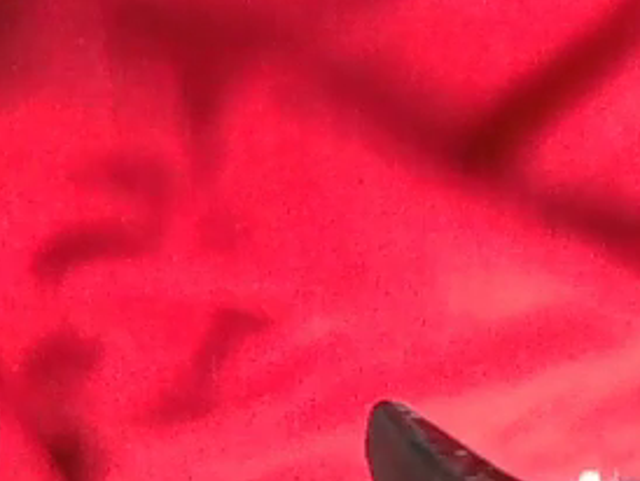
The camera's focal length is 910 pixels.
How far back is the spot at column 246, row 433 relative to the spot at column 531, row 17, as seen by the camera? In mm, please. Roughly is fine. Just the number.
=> 36
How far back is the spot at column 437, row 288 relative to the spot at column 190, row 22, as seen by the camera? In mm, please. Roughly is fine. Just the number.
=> 78
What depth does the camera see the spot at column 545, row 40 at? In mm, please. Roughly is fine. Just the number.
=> 228
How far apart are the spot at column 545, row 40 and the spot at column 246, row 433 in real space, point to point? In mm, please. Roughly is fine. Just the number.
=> 130
